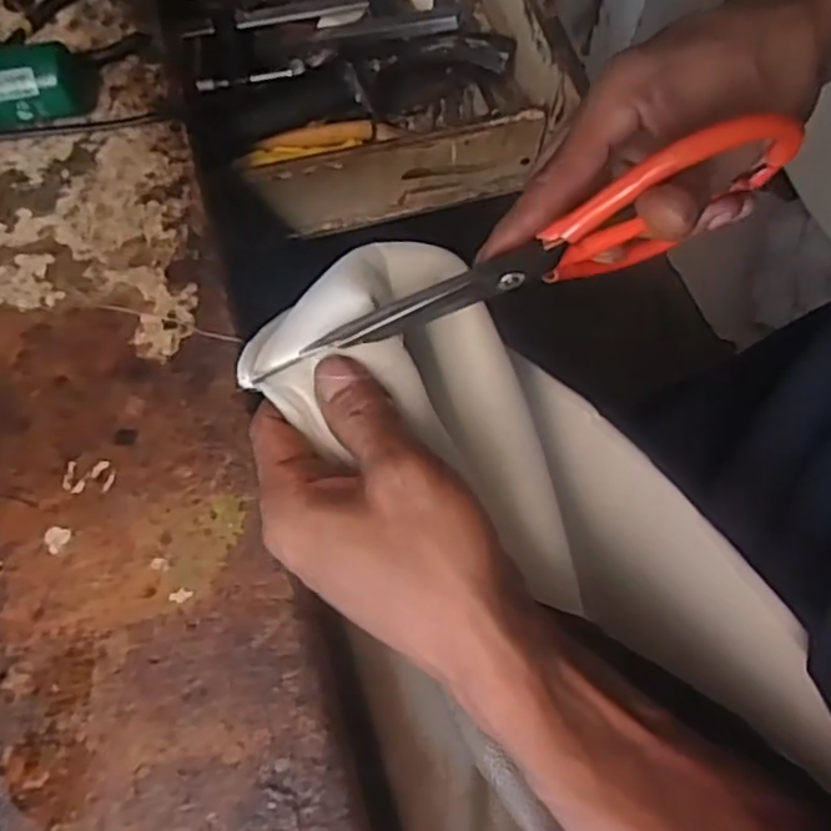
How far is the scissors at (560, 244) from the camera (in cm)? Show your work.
Edges: (248, 385), (746, 116)
Real span parallel to the image plane ≈ 22.7 cm
Apparent span = sqrt((746 - 248)^2 + (385 - 116)^2) = 566 px
Focal length ≈ 790 px
Depth = focal length * real span / apparent span = 790 * 22.7 / 566 = 31.7 cm
